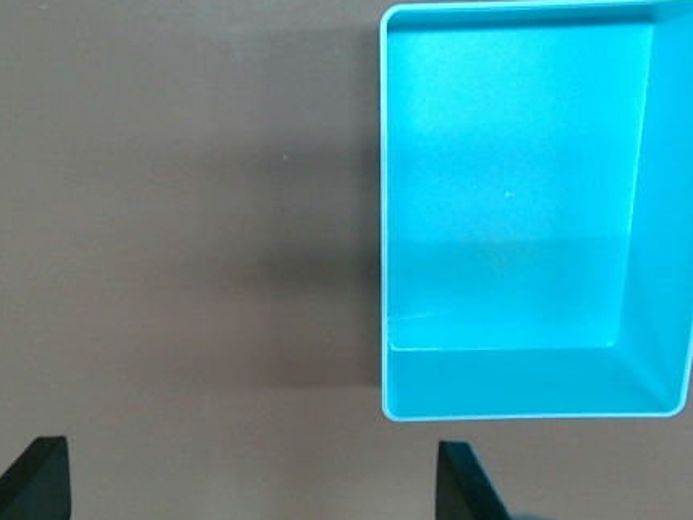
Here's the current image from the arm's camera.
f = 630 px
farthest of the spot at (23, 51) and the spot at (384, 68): spot at (23, 51)
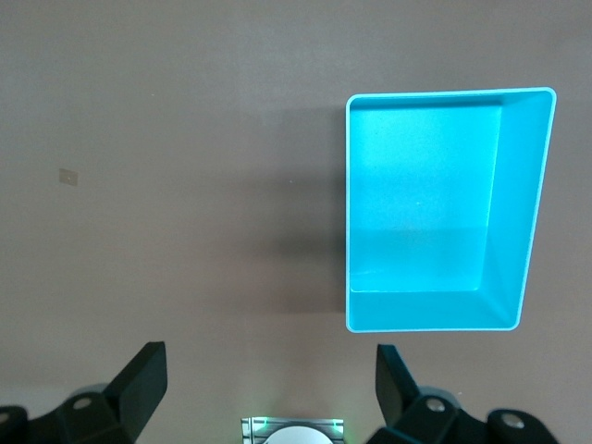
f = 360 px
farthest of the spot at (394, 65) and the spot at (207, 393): spot at (207, 393)
